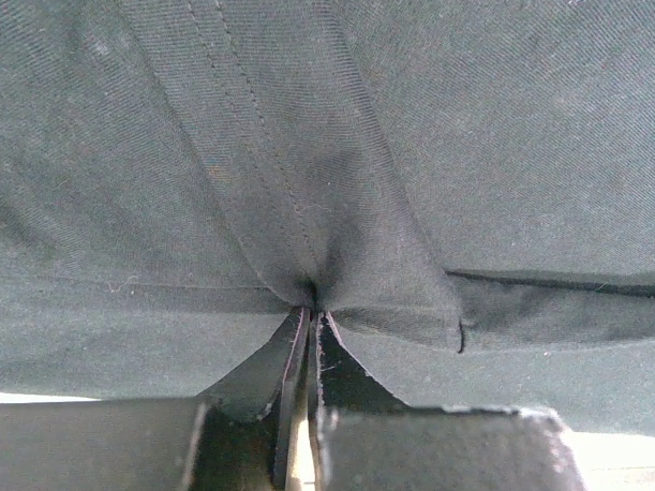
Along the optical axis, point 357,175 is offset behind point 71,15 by 3 centimetres.
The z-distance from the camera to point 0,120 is 10 centimetres.
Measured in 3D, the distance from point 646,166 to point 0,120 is 18 centimetres.
